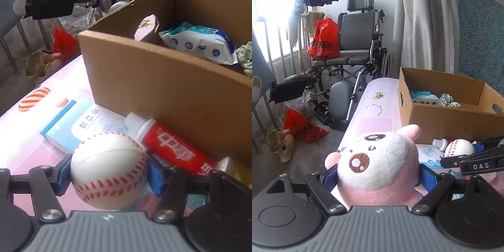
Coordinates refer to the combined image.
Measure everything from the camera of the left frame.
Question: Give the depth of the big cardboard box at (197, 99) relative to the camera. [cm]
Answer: 13.6

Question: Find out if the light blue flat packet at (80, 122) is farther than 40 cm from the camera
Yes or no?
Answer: no

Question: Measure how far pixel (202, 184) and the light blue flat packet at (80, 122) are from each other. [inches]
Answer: 6.5

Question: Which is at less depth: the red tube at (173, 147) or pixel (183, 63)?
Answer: pixel (183, 63)

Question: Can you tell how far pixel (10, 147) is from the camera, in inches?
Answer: 9.5

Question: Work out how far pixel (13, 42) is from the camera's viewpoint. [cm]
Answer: 115.0

